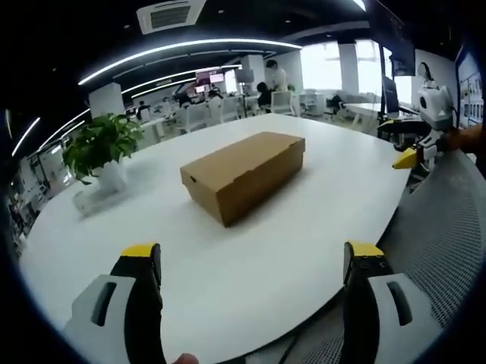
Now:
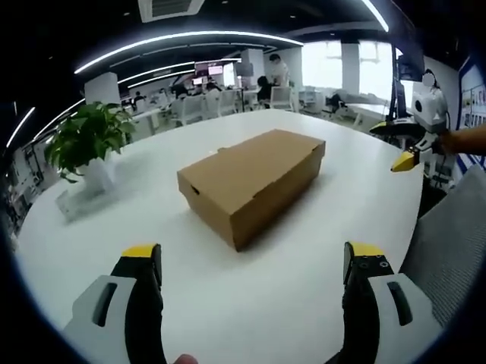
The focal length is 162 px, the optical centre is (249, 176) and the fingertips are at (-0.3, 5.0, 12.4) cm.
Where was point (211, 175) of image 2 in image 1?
[206, 167]
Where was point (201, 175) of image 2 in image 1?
[198, 168]
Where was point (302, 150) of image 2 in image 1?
[281, 147]
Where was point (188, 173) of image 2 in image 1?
[188, 167]
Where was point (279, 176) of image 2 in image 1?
[256, 165]
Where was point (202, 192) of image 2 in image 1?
[198, 179]
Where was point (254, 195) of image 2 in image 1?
[235, 179]
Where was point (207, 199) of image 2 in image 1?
[201, 184]
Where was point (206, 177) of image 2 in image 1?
[202, 169]
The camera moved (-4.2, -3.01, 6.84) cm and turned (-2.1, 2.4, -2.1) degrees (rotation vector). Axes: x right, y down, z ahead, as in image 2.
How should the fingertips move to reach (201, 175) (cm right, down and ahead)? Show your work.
In image 1: (198, 168)
Lens distortion: small
Corrected for the turn = (198, 168) rotated by (2.1, -2.4, 2.1) degrees = (191, 160)
Parallax in y = 160 - 175 = -15 px
Pixels from centre = 160 - 176 = -16 px
Depth = (focal length * move down - pixels from centre * move ahead) / parallax = (162 * (-3.01) - (-16) * 6.84) / (-15) = (-487.62 - (-109.44)) / (-15) = -378.18 / (-15) = 25.2 cm
Right of the camera ~ -7.7 cm
Down from the camera ~ -0.1 cm
Offset = (right, down, depth) - fingertips = (-7.7, -0.1, 25.2) - (-0.3, 5.0, 12.4) = (-7.4, -5.1, 12.8) cm
Between the fingers? no
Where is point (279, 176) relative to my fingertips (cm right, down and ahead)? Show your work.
In image 1: (256, 165)
Lens distortion: small
Corrected for the turn = (256, 165) rotated by (2.1, -2.4, 2.1) degrees = (250, 159)
Parallax in x = 250 - 279 = -29 px
Pixels from centre = 250 - 249 = 1 px
Depth = (focal length * move right - pixels from centre * move ahead) / parallax = (162 * (-4.2) - 1 * 6.84) / (-29) = (-680.4 - 6.84) / (-29) = -687.24 / (-29) = 23.7 cm
Right of the camera = (x - centre x) * depth / focal length = (279 - 249) * 23.7 / 162 = 4.4 cm
Down from the camera = (y - centre y) * depth / focal length = (176 - 176) * 23.7 / 162 = 0.0 cm
Offset = (right, down, depth) - fingertips = (4.4, 0.0, 23.7) - (-0.3, 5.0, 12.4) = (4.7, -5.0, 11.3) cm
Between the fingers? no
